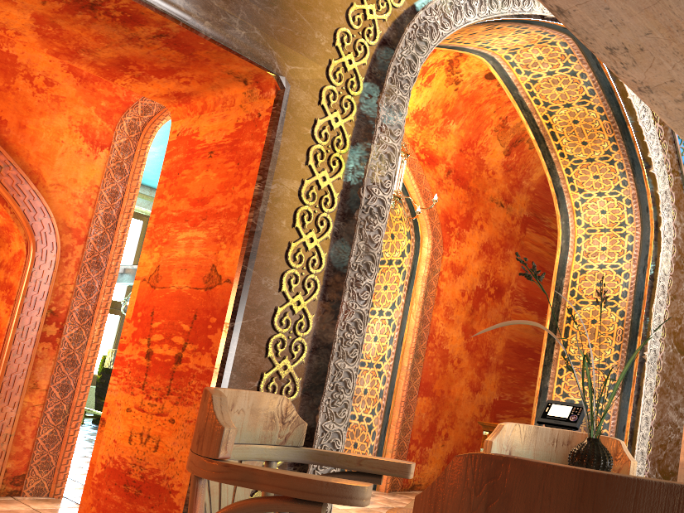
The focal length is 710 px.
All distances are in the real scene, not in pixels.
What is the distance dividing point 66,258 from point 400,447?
4397 millimetres

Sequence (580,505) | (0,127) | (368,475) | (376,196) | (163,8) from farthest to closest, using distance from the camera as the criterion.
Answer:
(0,127), (376,196), (163,8), (368,475), (580,505)

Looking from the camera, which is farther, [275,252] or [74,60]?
[74,60]

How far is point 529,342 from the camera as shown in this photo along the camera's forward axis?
34.5 ft

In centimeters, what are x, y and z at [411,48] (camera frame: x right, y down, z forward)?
(40, -124, 430)

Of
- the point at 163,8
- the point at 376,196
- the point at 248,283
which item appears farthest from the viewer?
the point at 376,196

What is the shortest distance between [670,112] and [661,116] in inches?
2.2

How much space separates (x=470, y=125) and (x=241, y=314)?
20.8 feet

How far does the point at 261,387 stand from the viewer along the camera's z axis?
373 centimetres

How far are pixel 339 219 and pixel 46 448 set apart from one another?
3.62 meters

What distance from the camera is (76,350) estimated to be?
644 centimetres

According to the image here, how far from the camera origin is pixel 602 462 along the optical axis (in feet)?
5.81

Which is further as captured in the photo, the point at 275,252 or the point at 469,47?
the point at 469,47

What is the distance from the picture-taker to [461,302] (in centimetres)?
952

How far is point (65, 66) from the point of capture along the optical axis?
6452 millimetres

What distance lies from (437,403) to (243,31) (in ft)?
21.3

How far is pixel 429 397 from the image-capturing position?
9.10 meters

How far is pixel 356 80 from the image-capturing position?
164 inches

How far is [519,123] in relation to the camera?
9544 millimetres

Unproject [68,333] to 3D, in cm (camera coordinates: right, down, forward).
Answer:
(-216, 64, 640)

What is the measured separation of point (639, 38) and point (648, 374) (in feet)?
16.2

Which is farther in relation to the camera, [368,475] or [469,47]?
[469,47]

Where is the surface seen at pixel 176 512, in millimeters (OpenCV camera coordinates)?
(-749, 1225, 3572)
